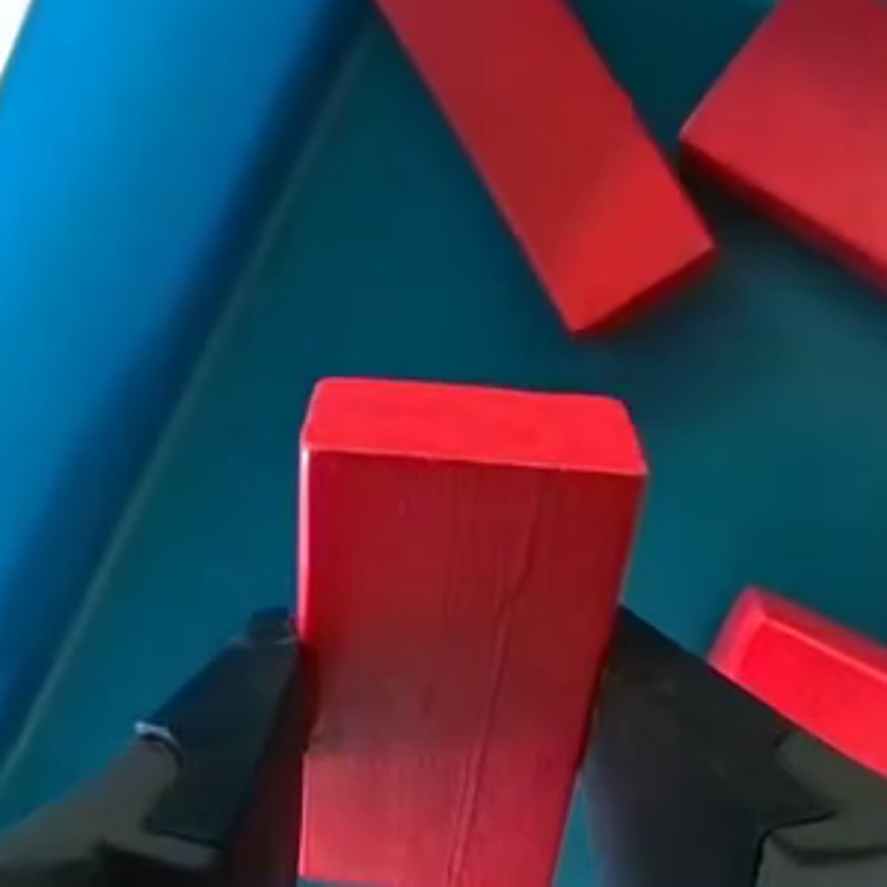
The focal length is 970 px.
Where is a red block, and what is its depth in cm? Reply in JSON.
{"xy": [470, 482], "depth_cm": 8.0}
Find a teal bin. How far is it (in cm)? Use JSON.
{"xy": [223, 241], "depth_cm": 17.5}
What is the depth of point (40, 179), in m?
0.134
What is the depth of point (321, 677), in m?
0.093
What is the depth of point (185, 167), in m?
0.157
